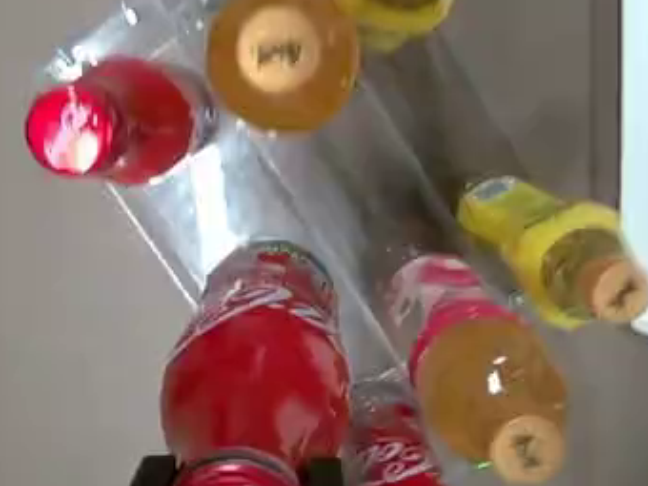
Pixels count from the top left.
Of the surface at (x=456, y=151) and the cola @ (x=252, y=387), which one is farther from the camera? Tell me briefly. The surface at (x=456, y=151) is the more distant one.
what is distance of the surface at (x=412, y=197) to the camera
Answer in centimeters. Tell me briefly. Around 56.2 cm.
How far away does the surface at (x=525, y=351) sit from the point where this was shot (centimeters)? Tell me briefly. Around 33.8 cm.
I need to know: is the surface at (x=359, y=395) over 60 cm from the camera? no
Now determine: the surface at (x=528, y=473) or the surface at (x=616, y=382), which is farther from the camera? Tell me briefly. The surface at (x=616, y=382) sits farther back.
